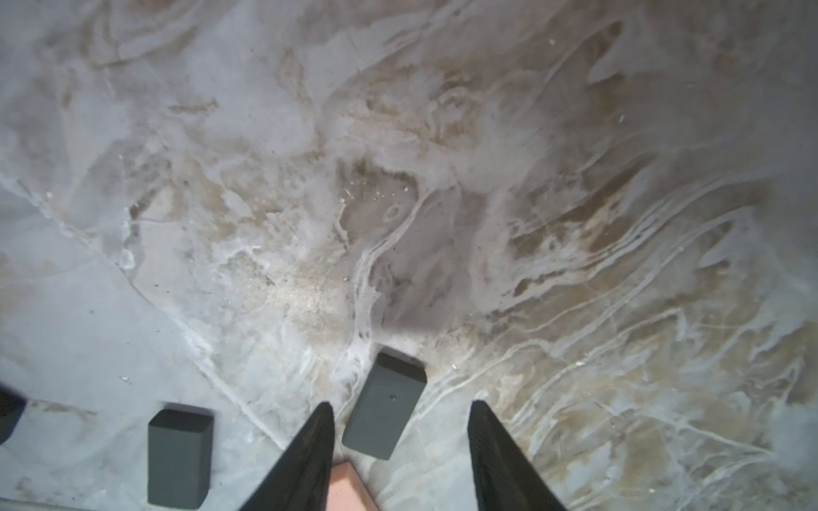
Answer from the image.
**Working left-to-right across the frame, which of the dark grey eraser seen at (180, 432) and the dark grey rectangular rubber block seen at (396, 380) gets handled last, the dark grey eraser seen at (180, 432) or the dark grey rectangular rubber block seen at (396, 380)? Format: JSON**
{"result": "the dark grey rectangular rubber block"}

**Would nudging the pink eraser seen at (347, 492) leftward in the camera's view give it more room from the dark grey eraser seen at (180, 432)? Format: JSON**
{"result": "no"}

